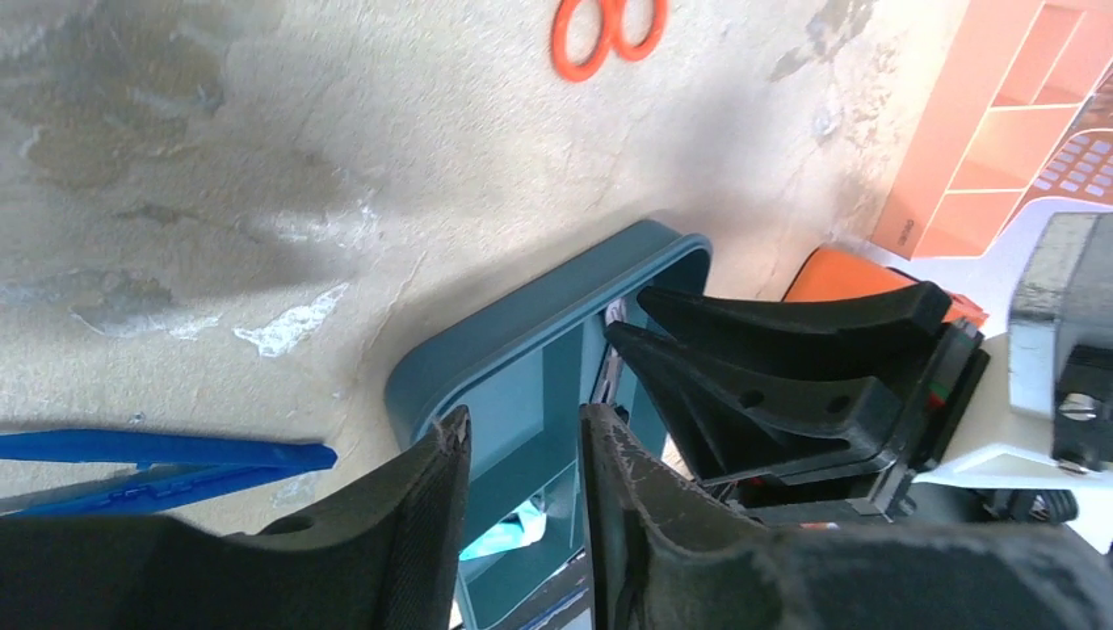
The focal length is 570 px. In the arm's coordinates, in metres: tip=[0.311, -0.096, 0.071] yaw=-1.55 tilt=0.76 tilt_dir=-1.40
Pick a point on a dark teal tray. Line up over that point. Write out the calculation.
Dark teal tray: at (504, 355)
Where the gripper would land: (410, 304)
Gap right in the image ≈ 0.017 m
Gap up in the image ≈ -0.014 m
Image right, in the arm's axes = (cos(yaw), sin(yaw)) = (cos(-1.55), sin(-1.55)) = (0.021, -1.000)
Image up, in the arm's axes = (-sin(yaw), cos(yaw)) = (1.000, 0.021)
Move = gap right × image right + gap up × image up = 0.017 × (0.021, -1.000) + (-0.014) × (1.000, 0.021) = (-0.014, -0.017) m
New position = tip + move = (0.311, -0.096) + (-0.014, -0.017) = (0.297, -0.113) m
Distance to move = √((-0.014)² + (-0.017)²) = 0.022 m
Lined up before the move (within 0.02 m)? 0.022 ≥ 0.02, so no
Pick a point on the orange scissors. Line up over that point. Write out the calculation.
Orange scissors: at (578, 72)
Where the gripper would land: (410, 304)
Gap right in the image ≈ 0.069 m
Gap up in the image ≈ 0.059 m
Image right, in the arm's axes = (cos(yaw), sin(yaw)) = (cos(-1.55), sin(-1.55)) = (0.021, -1.000)
Image up, in the arm's axes = (-sin(yaw), cos(yaw)) = (1.000, 0.021)
Move = gap right × image right + gap up × image up = 0.069 × (0.021, -1.000) + 0.059 × (1.000, 0.021) = (0.060, -0.068) m
New position = tip + move = (0.311, -0.096) + (0.060, -0.068) = (0.371, -0.164) m
Distance to move = √(0.060² + (-0.068)²) = 0.091 m
Lined up before the move (within 0.02 m)? 0.091 ≥ 0.02, so no
